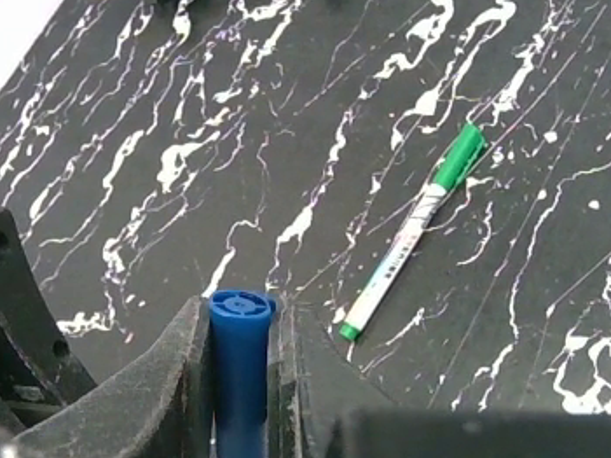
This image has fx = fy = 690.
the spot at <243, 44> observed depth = 0.52 metres
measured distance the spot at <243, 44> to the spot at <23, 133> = 0.22 metres
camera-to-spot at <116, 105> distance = 0.56 metres
